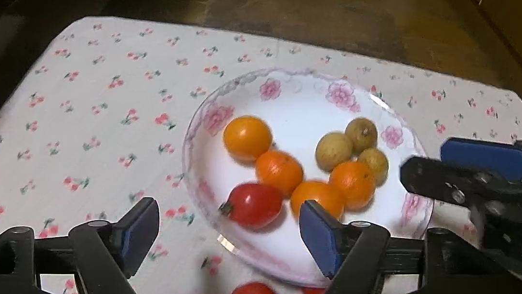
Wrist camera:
**Question:** If you stretched a string from the red tomato located at (252,205) straight to the white floral plate located at (306,105), how long would it be?
**Answer:** 122 mm

**Question:** How wide should I open the fingers to get around the red tomato located at (252,205)?
**Answer:** 33 mm

**Question:** Find the distance between the white floral plate and the camera.
**Answer:** 306 mm

